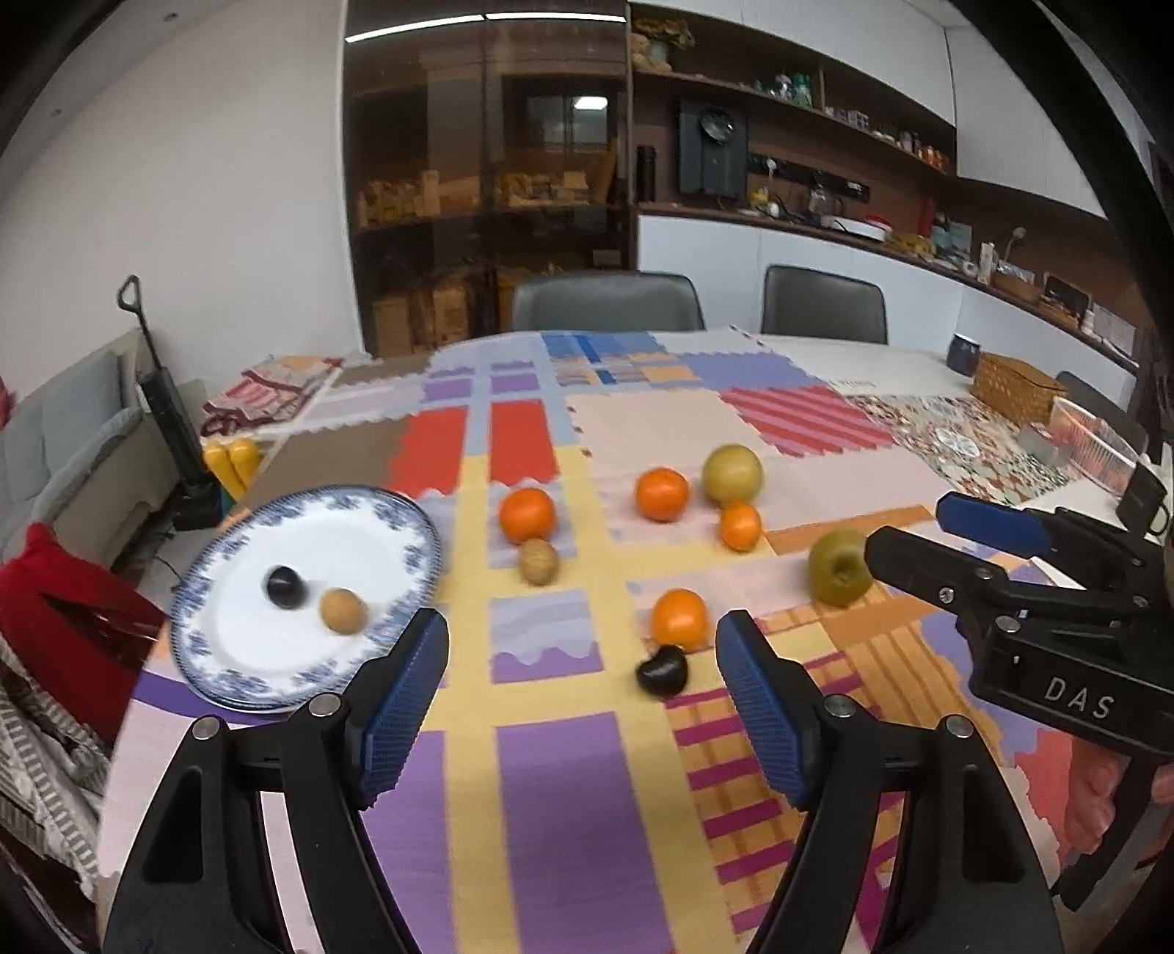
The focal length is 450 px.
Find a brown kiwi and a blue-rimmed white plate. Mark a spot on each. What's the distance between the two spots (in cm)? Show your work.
Brown kiwi: at (540, 562), depth ≈ 27.3 cm
Blue-rimmed white plate: at (243, 661), depth ≈ 20.9 cm
Gap across the image ≈ 19.6 cm
Depth gap = 27.3 - 20.9 = 6.4 cm
Total distance = √(gap across the image² + depth gap²) = √(19.6² + 6.4²) = 20.6 cm
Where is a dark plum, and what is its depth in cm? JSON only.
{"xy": [285, 585], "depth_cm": 24.3}
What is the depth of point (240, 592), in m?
0.26
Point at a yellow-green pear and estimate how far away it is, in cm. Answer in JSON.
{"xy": [732, 474], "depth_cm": 32.0}
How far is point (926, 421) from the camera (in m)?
0.51
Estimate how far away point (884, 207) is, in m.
1.43
